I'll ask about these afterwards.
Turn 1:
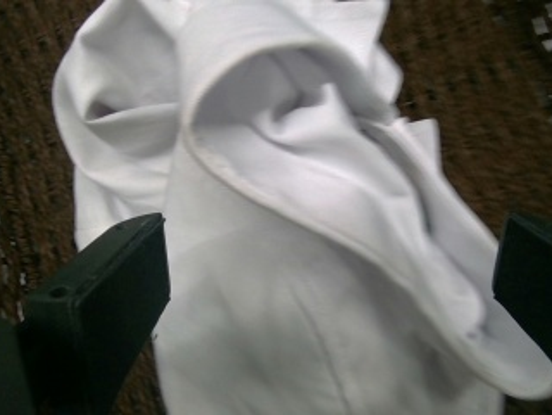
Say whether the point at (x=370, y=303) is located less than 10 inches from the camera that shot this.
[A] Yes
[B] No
A
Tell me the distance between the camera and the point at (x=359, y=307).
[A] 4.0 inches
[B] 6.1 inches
B
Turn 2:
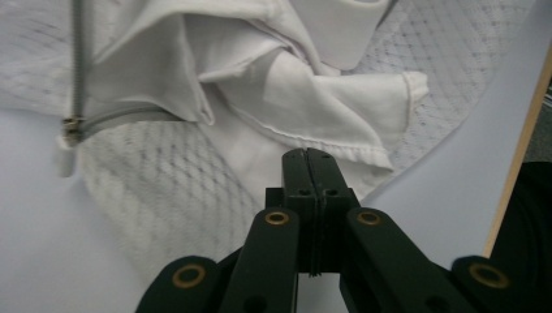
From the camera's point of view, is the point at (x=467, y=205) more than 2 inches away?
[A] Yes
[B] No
A
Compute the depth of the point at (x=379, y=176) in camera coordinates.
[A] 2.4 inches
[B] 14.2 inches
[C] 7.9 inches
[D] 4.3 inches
D
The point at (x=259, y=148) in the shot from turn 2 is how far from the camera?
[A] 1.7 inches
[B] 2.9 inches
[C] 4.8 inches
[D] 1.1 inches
C
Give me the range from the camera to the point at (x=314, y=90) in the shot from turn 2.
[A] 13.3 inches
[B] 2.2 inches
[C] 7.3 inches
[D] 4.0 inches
D
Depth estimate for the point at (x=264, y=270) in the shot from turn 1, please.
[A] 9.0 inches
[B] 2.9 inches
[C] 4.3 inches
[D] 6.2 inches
D
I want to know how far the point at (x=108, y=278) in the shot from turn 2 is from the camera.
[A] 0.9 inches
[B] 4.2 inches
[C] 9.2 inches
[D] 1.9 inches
B
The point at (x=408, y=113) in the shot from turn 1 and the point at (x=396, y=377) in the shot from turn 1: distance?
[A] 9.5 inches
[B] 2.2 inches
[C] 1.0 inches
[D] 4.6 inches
D
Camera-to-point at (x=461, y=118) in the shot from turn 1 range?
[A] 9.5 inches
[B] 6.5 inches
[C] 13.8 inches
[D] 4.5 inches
B
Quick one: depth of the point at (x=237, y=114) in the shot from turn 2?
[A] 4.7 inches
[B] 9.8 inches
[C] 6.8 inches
A
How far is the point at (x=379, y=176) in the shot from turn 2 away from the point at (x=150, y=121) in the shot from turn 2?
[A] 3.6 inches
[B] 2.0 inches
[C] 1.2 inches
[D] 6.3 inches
A
